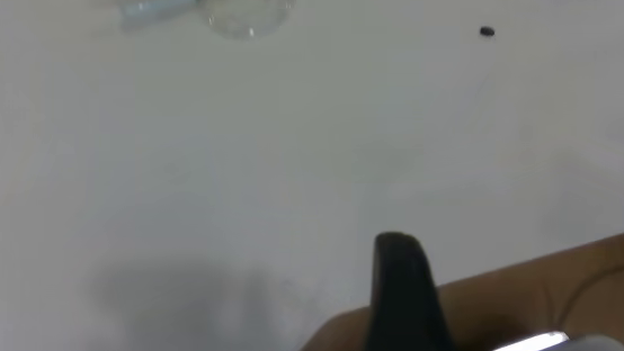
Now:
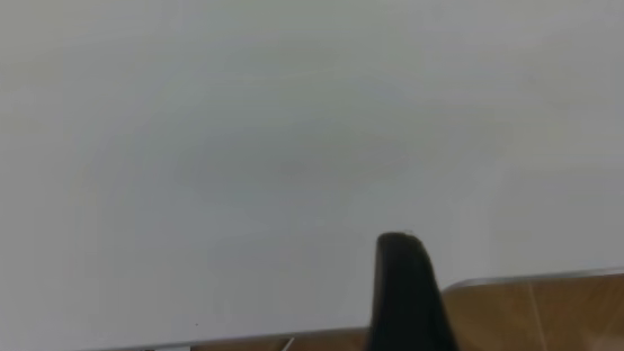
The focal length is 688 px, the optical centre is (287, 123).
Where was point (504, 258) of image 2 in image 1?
[367, 285]
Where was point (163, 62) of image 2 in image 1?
[36, 151]
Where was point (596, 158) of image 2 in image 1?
[434, 182]
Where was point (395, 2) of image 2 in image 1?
[251, 53]
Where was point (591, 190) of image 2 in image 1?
[432, 213]
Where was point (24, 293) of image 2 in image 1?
out of view
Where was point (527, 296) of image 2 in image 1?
hidden
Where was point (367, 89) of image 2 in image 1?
[237, 148]
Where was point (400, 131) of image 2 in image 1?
[271, 185]
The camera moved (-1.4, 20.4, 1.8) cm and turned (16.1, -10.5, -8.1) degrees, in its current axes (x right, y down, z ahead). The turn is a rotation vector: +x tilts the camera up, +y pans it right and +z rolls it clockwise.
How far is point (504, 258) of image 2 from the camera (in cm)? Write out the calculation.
In image 1: (367, 285)
Lens distortion: small
Corrected for the turn = (367, 285) rotated by (-16.1, 10.5, 8.1) degrees = (474, 543)
Shift in y = 543 - 258 = 285 px
Pixels from centre = 543 - 123 = 420 px
Depth = (focal length * move down - pixels from centre * move ahead) / shift = (688 * 20.4 - 420 * 1.8) / 285 = (14035.2 - 756) / 285 = 13279.2 / 285 = 46.6 cm
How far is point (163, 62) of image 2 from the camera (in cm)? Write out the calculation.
In image 1: (36, 151)
Lens distortion: small
Corrected for the turn = (36, 151) rotated by (-16.1, 10.5, 8.1) degrees = (149, 318)
Shift in y = 318 - 62 = 256 px
Pixels from centre = 318 - 123 = 195 px
Depth = (focal length * move down - pixels from centre * move ahead) / shift = (688 * 20.4 - 195 * 1.8) / 256 = (14035.2 - 351) / 256 = 13684.2 / 256 = 53.5 cm
